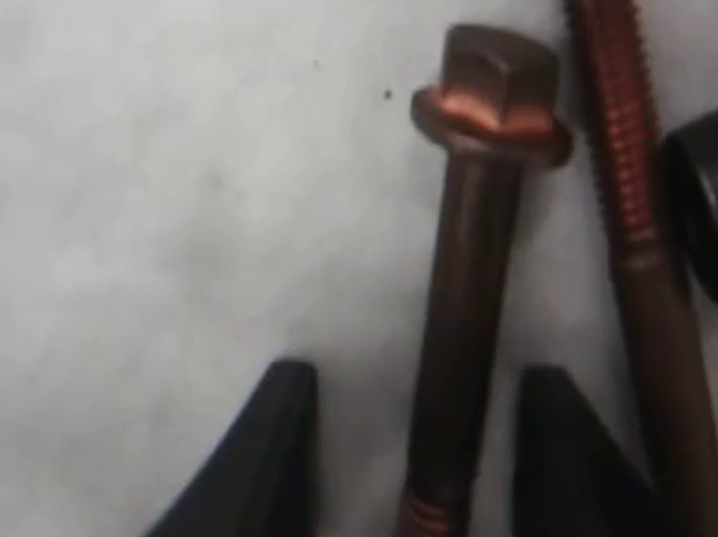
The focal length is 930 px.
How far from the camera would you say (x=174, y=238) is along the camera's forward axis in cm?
11.6

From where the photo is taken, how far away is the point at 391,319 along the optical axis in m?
0.118

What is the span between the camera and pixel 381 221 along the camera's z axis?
0.113 metres

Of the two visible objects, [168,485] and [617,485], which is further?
[168,485]

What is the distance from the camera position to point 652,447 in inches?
4.45

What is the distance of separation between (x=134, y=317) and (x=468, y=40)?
0.180 ft

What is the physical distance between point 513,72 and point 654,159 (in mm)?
20

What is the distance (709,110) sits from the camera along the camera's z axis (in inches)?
4.16

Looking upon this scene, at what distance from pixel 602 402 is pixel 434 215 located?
1.27 inches

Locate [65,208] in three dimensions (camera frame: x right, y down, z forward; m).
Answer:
(-0.036, -0.008, 0.115)

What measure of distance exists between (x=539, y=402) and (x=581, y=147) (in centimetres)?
3.0

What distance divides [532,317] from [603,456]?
0.023 m

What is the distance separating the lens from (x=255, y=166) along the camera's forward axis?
112 millimetres

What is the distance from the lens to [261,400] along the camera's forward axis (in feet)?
0.351

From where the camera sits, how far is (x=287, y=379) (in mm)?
111

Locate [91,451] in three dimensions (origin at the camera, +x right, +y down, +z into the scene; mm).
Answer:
(-34, 23, 127)

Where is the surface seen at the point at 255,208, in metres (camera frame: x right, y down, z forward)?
(-0.013, -0.007, 0.114)

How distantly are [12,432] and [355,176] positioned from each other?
56 millimetres

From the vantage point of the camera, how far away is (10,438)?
0.127m
